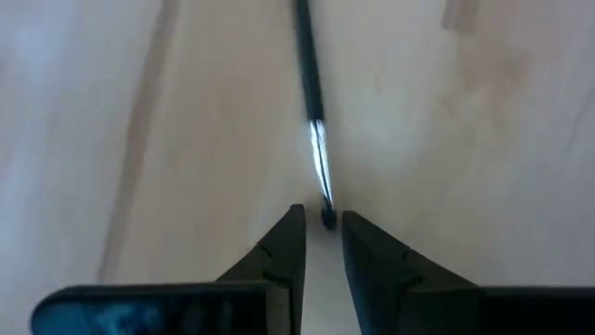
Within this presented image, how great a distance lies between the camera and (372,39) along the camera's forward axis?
0.288 feet

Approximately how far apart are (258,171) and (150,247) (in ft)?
0.13

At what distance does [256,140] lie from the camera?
88mm

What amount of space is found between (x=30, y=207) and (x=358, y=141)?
98 millimetres

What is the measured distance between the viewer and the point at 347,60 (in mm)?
88

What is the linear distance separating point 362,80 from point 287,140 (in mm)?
28

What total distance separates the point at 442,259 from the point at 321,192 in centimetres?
4.2

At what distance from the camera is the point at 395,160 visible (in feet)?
0.29

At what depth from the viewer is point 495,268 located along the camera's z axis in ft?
0.30

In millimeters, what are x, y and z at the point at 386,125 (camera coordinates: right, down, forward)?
(25, -13, 88)

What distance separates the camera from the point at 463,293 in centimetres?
4.2

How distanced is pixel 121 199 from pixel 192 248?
2.5cm

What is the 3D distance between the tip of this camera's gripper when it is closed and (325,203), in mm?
23

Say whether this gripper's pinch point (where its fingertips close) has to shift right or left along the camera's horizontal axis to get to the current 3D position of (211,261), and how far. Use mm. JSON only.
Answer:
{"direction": "left", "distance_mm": 36}

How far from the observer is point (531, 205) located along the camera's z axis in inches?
3.54

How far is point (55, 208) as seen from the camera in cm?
8.7

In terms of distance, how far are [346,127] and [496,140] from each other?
0.149ft

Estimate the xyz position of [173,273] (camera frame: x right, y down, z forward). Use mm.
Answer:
(-38, 30, 89)

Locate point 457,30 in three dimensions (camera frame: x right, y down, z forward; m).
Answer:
(0.047, -0.041, 0.088)

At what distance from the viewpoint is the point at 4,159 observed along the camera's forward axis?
0.09 metres

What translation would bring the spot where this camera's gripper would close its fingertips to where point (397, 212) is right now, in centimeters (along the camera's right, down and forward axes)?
(1.9, -0.7, -2.0)
